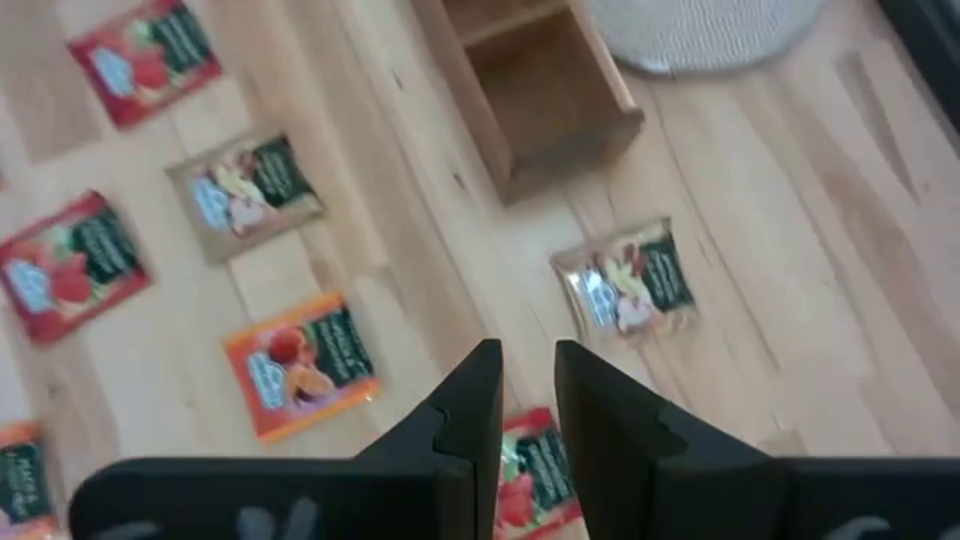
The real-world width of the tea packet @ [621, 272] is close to seven centimetres.
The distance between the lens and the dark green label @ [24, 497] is twenty-seven centimetres.
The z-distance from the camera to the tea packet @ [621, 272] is twenty-nine centimetres.
